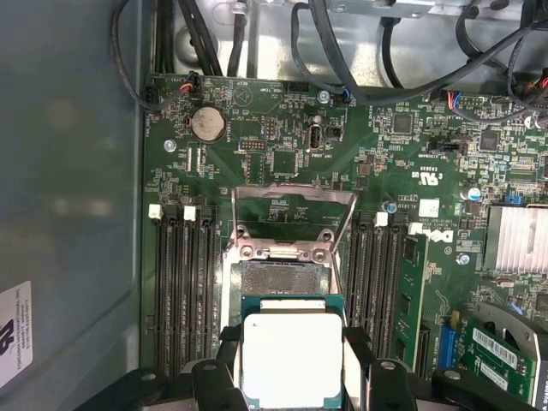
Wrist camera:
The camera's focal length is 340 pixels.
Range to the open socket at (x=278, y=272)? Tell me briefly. Close to 22.0 centimetres.
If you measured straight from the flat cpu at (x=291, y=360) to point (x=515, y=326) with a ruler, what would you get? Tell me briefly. About 12.3 centimetres, straight-line.
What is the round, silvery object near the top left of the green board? A coin cell battery
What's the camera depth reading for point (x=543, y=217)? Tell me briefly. That's 21.9 centimetres.
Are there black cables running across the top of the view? Yes, several black cables
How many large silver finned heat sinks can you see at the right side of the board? There is one finned heat sink.
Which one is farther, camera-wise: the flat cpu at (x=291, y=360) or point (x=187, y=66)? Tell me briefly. It would be point (x=187, y=66).
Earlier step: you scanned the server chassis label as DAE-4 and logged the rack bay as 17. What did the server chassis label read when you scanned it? DAE-4
